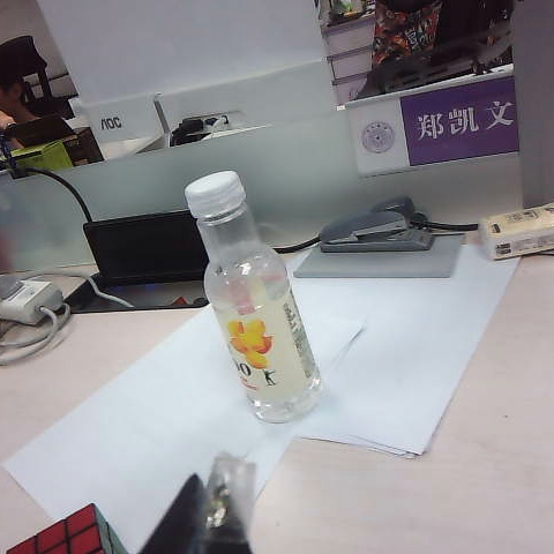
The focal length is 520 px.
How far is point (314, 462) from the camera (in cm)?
38.2
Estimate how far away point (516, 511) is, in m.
0.307
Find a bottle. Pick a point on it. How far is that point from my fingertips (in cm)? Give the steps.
Where the fingertips would meet: at (204, 479), depth ≈ 9.6 cm
Bottle: at (245, 279), depth ≈ 37.4 cm
Ahead = object depth − fingertip depth = 37.4 − 9.6 = 27.8 cm
Right of the fingertips ≈ 0.3 cm
Down from the fingertips ≈ -3.4 cm
Total distance = √(ahead² + right² + down²) = √(27.8² + 0.3² + (-3.4)²) = 28.0 cm
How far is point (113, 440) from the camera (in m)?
0.470
